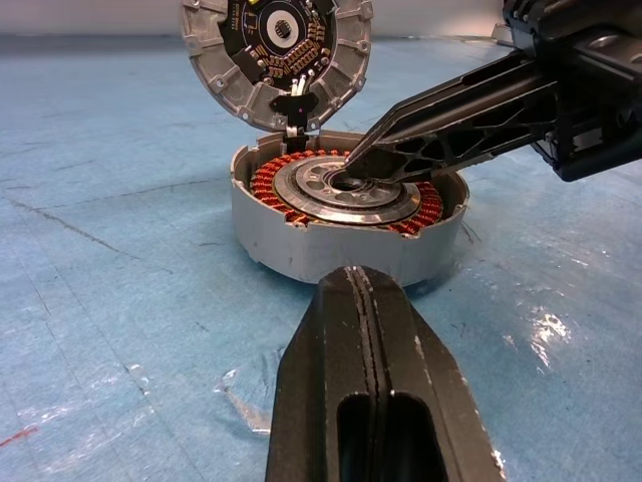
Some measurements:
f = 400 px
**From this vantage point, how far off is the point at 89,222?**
6.7 in.

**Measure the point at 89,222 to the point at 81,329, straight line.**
2.6 in.

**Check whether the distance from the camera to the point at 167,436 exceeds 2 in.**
Yes.

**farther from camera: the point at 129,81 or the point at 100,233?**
The point at 129,81.

